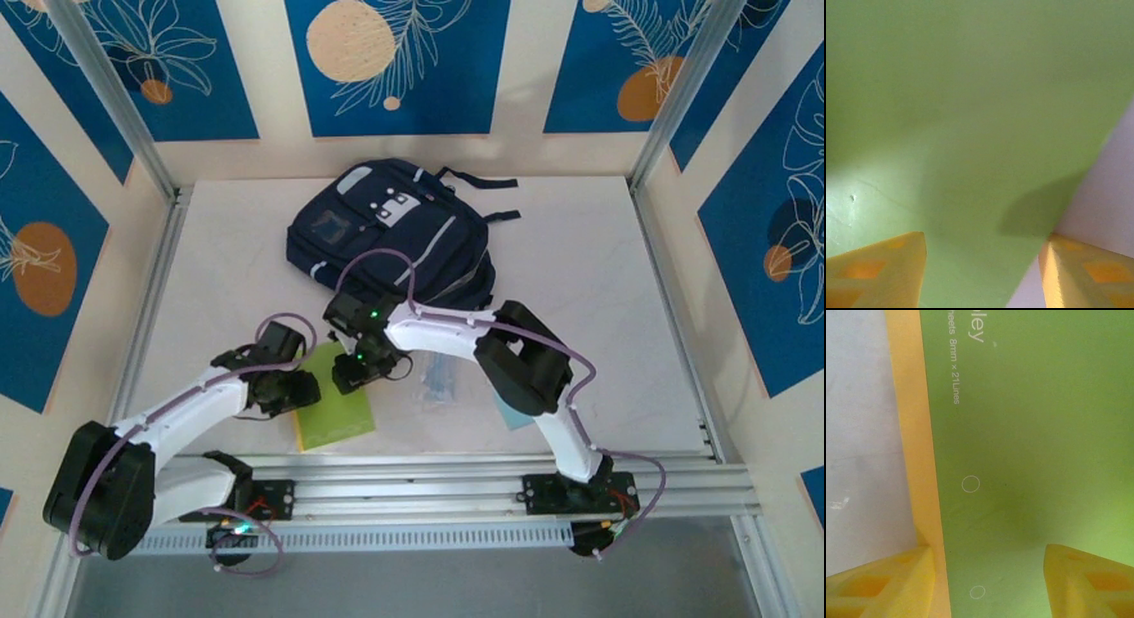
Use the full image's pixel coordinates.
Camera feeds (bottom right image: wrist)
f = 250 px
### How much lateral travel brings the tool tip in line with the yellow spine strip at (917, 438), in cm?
left: 2.2 cm

